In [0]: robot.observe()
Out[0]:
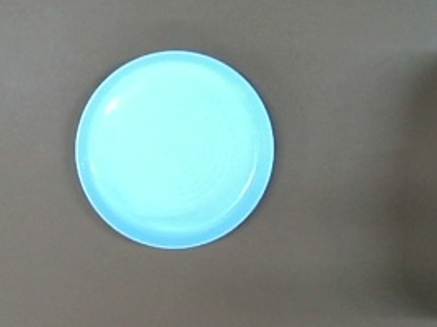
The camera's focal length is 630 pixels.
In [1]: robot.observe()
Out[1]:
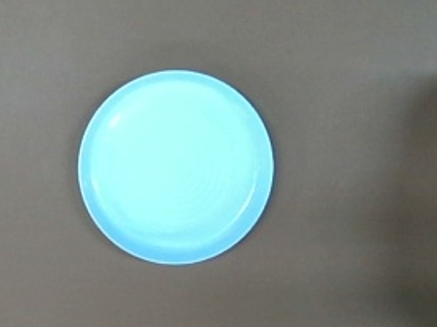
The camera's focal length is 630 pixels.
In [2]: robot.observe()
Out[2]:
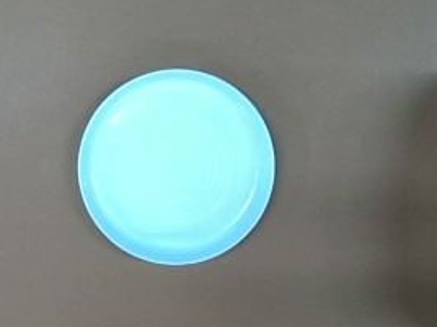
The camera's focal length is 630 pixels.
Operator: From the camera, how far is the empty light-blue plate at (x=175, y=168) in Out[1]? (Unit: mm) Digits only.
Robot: 613
